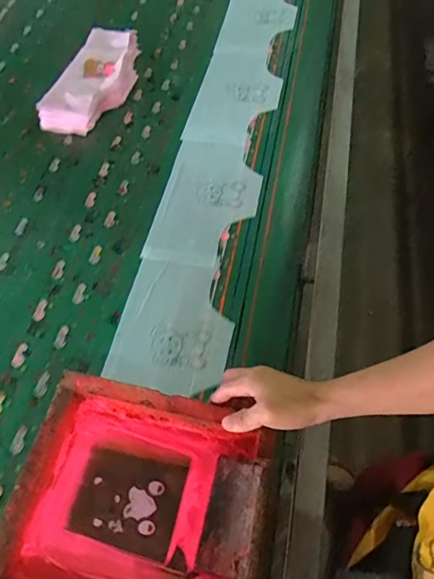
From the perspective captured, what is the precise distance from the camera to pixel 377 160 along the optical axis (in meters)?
1.970

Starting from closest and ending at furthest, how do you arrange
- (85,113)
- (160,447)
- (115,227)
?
(160,447) < (115,227) < (85,113)

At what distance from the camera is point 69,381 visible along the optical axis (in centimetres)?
54.1

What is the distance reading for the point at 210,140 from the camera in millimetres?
869

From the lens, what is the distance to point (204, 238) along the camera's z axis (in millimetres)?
758

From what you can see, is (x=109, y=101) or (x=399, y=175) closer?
(x=109, y=101)

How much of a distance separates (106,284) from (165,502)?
1.110 ft

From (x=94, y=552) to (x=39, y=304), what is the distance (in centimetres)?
36.4

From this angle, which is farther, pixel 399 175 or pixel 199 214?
pixel 399 175

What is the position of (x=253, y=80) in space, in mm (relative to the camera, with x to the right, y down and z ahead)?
(74, -429, 940)

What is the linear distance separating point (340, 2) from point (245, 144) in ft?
1.731

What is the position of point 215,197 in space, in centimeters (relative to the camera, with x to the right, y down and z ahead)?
(-0.3, -16.0, 79.5)

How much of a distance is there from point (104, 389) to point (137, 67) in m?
0.747

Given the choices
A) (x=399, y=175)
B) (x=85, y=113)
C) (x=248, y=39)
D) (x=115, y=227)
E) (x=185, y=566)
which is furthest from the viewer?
(x=399, y=175)

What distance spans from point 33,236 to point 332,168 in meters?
0.555

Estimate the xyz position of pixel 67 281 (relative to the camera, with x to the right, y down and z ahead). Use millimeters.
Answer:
(-236, -13, 722)

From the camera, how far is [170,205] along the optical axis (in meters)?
0.791

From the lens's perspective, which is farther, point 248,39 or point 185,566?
point 248,39

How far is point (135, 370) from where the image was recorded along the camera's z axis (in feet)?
2.117

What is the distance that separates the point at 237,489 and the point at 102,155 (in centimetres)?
64.3

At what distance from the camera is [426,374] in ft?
1.448

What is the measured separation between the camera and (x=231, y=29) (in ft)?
3.351

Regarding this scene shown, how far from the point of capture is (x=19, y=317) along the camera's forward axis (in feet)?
2.278
